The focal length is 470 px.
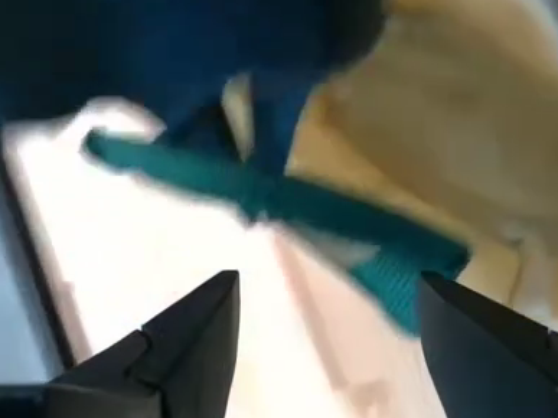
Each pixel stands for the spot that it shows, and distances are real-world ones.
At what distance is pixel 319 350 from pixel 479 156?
0.164 metres

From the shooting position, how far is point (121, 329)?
1.297 feet

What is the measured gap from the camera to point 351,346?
309 millimetres

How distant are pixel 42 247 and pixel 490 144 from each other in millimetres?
384

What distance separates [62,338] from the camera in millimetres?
420

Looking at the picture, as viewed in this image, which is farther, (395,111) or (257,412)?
(257,412)

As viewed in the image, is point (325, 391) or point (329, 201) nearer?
point (329, 201)

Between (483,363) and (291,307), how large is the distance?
0.255 m

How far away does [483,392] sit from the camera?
0.249 feet

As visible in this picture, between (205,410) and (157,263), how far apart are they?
1.008 ft

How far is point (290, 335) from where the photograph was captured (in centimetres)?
32.8

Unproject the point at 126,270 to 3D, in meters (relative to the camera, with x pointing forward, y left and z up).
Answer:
(0.389, 0.127, -0.051)

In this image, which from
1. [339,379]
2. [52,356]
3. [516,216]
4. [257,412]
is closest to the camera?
[516,216]

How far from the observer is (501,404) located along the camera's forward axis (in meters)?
0.071

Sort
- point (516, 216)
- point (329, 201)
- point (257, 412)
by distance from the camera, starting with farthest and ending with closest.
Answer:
point (257, 412) > point (516, 216) > point (329, 201)

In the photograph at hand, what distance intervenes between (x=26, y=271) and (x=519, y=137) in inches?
16.14

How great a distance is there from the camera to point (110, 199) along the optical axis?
0.391m

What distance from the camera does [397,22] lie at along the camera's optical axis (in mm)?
270

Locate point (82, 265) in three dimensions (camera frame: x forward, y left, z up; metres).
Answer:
(0.411, 0.172, -0.050)

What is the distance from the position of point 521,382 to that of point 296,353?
27.3 centimetres

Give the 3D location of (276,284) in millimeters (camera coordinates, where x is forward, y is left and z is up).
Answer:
(330, 2, -53)

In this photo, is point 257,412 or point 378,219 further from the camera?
point 257,412

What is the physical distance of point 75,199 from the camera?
0.409 meters
